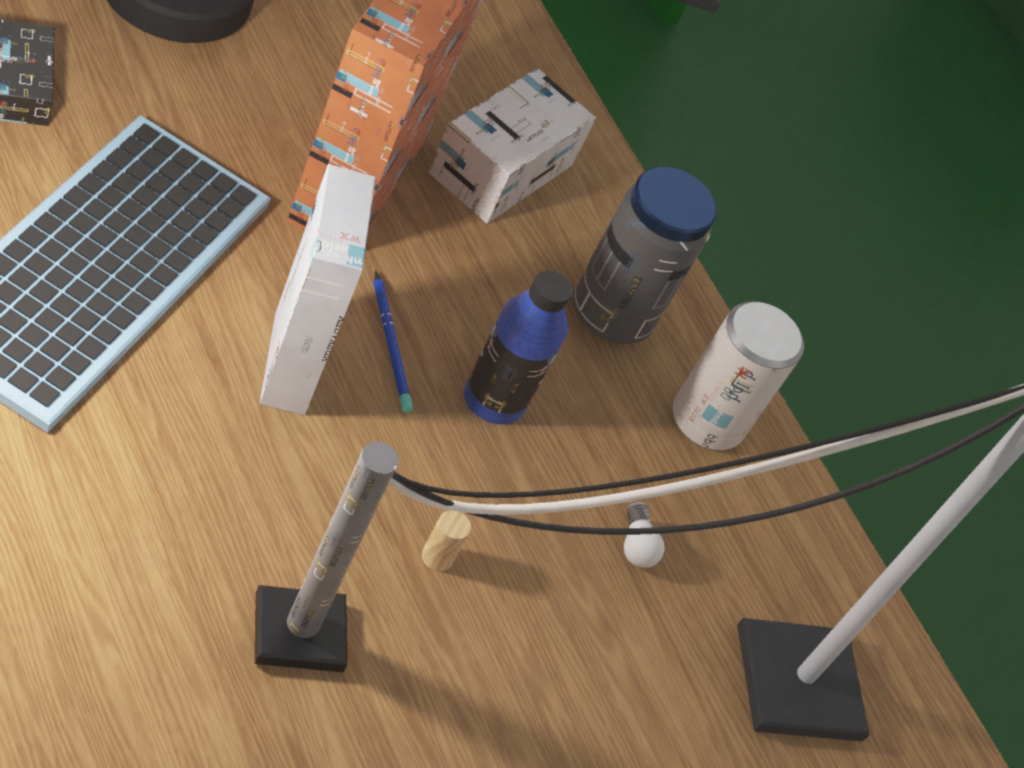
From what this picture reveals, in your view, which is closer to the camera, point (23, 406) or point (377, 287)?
point (23, 406)

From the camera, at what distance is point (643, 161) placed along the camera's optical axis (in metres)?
3.128

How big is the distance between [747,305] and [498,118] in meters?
0.287

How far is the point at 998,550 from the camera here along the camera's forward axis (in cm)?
285.6

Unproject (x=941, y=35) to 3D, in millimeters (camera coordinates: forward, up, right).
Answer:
(3612, 663, 817)

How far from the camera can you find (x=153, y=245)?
1.484 metres

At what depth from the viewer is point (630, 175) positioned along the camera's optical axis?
1.733m

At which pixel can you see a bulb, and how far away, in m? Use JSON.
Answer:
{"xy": [642, 545], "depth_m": 1.445}

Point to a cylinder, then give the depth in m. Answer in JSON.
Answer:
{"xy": [446, 540], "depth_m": 1.376}

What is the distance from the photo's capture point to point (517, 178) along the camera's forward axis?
161.5cm

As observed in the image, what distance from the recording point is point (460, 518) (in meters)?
1.384

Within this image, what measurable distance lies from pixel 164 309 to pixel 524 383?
0.283 metres

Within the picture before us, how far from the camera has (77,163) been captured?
153.2 cm

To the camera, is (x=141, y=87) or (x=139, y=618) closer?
(x=139, y=618)

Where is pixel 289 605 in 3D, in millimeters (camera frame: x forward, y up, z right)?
(1330, -155, -156)

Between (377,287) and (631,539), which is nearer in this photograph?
(631,539)

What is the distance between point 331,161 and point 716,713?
0.522m

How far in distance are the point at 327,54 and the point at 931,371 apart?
1606 mm

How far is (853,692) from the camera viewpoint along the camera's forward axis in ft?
4.728
